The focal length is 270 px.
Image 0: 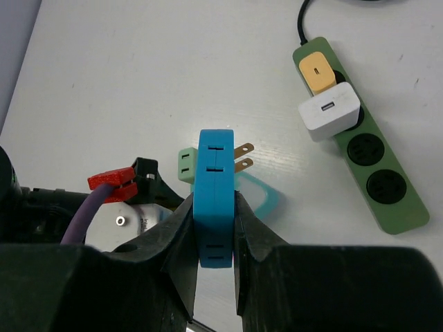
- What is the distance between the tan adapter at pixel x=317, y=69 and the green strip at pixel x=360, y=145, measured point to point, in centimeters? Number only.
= 9.6
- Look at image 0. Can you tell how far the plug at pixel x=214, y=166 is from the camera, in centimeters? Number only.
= 11.8
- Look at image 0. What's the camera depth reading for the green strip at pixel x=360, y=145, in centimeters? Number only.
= 29.9
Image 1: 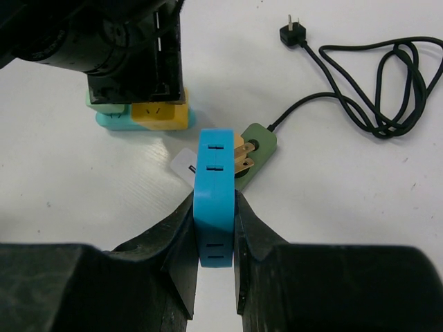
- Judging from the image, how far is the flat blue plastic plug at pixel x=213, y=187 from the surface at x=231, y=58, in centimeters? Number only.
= 39.2
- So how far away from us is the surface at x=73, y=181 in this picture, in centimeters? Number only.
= 42.2
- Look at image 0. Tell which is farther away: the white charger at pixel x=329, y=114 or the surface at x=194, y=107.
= surface at x=194, y=107
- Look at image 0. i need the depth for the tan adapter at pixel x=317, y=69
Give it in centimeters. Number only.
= 28.8
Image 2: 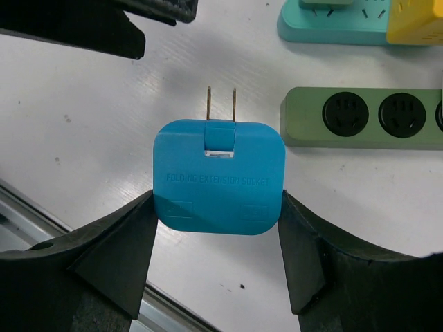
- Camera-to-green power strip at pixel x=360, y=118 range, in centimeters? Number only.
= 21.7
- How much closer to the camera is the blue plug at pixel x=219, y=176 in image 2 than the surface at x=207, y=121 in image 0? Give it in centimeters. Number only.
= 29.1
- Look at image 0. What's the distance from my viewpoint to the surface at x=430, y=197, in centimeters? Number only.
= 29.1
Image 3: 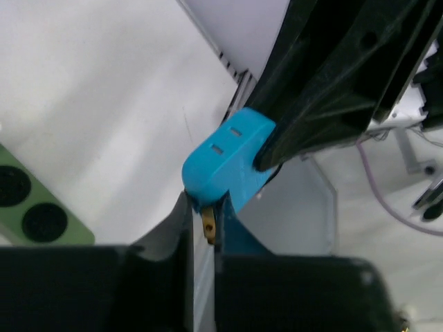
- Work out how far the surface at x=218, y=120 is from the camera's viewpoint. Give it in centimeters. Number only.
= 55.3
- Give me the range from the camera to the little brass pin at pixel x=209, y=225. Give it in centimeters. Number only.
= 13.4
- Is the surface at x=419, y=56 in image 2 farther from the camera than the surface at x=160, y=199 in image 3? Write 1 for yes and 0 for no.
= 0
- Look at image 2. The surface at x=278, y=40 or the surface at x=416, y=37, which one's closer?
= surface at x=416, y=37
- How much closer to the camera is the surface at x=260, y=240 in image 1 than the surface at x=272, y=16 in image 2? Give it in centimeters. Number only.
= 17.8
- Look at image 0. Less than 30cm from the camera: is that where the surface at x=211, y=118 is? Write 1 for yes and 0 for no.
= 0
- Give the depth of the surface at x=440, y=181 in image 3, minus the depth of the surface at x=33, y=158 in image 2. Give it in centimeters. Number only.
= 27.2
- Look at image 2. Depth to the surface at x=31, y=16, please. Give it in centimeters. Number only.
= 12.5
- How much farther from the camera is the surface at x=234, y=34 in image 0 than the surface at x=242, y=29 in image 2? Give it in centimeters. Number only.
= 16.3
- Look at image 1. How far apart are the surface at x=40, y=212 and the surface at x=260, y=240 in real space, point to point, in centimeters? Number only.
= 44.6
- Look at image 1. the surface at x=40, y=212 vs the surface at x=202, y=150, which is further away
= surface at x=40, y=212
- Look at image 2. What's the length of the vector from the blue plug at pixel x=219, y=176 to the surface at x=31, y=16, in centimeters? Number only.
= 11.5
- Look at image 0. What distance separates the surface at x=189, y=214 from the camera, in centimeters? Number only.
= 11.0
